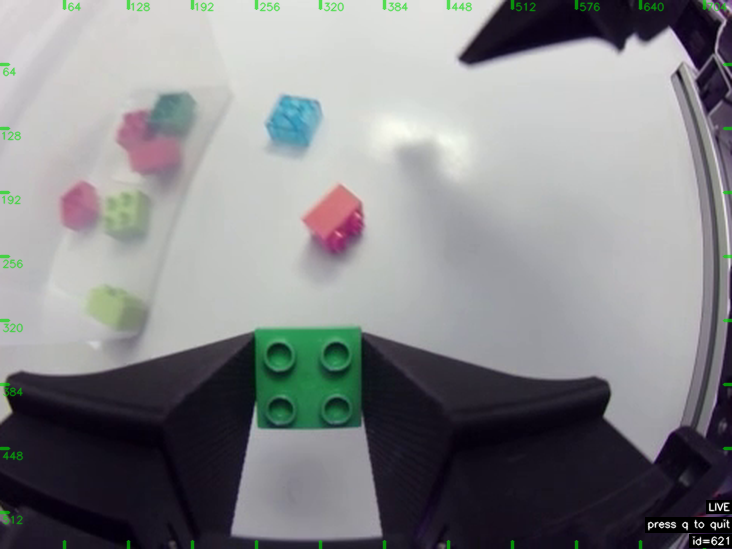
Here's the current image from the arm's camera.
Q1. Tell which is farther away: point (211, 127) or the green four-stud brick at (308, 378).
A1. Point (211, 127)

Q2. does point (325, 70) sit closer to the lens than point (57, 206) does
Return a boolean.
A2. False

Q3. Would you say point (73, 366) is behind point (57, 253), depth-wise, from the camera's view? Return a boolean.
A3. True

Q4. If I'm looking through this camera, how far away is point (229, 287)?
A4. 21.8 centimetres

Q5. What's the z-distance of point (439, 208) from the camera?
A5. 22.9 centimetres

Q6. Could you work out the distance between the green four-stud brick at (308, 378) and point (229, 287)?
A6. 14.2 centimetres

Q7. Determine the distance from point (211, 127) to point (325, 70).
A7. 10.9 centimetres

